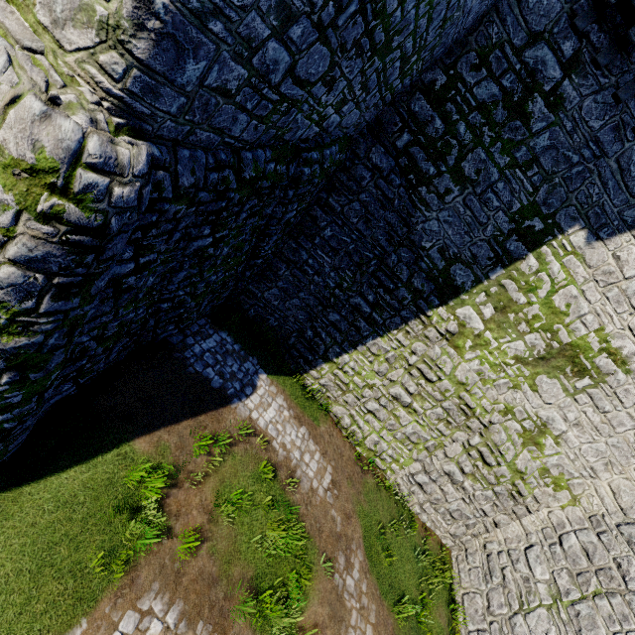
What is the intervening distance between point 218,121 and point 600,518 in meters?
16.3

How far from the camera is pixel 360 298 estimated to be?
10914 mm

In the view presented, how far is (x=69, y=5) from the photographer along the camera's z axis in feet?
8.73

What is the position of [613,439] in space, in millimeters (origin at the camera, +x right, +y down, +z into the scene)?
(10232, 4199, 10969)

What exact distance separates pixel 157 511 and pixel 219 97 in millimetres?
7169

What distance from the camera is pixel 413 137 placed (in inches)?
370

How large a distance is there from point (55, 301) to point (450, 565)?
16329mm

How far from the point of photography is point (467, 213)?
383 inches

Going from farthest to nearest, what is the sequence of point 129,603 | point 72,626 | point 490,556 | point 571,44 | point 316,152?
point 490,556 → point 571,44 → point 316,152 → point 129,603 → point 72,626

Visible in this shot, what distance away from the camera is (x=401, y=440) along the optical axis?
480 inches

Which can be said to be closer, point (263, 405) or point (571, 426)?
point (263, 405)

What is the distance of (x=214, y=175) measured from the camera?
15.9 feet

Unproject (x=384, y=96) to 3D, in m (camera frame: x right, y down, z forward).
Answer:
(1.71, -5.64, 8.12)

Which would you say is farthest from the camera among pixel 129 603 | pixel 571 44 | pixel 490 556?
pixel 490 556

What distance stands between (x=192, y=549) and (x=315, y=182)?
8548 millimetres

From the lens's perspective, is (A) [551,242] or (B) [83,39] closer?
(B) [83,39]

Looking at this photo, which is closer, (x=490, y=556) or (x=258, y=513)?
(x=258, y=513)

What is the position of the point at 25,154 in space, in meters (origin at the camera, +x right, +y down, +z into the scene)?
(-2.32, -1.30, 2.52)

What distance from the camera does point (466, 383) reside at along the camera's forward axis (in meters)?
11.3

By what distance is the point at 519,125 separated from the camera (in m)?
8.68

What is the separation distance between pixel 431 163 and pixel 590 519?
44.2 ft

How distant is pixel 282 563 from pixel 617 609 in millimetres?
9883

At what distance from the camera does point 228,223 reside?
630cm
